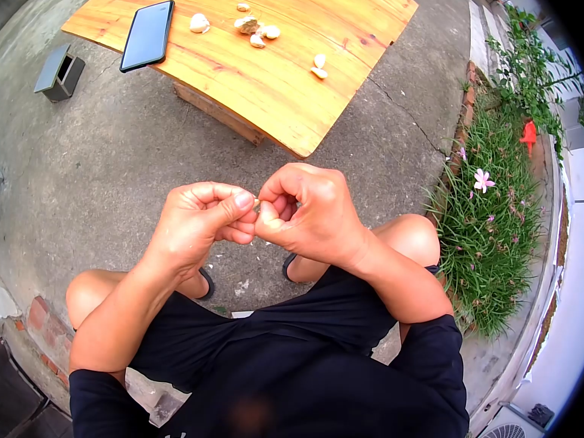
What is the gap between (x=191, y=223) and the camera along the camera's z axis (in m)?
0.211

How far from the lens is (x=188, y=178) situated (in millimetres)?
736

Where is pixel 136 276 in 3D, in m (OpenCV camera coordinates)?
(-0.163, 0.062, 0.201)

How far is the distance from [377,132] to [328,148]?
0.253 metres

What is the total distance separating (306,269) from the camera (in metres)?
0.679

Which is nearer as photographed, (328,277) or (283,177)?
(283,177)

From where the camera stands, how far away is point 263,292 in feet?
2.571

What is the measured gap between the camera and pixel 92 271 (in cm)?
26.7

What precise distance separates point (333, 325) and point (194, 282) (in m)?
0.421

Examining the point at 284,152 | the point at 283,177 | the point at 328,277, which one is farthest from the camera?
the point at 284,152

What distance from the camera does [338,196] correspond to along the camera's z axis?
8.35 inches

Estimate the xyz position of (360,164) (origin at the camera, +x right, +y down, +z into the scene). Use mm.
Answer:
(274, -209, 868)

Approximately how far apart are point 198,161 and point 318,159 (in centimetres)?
42.9

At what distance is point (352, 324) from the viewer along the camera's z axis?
42.9 cm

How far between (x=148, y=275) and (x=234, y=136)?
2.192 feet

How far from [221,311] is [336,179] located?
71.0cm

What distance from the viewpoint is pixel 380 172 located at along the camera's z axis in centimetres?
88.6

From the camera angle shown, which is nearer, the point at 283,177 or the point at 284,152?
the point at 283,177

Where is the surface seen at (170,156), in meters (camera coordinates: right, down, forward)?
(-0.425, -0.225, 0.721)

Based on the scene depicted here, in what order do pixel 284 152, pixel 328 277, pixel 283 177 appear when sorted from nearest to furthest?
pixel 283 177, pixel 328 277, pixel 284 152

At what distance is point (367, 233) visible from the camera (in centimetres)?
25.6

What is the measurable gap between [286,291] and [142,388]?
77.3 centimetres
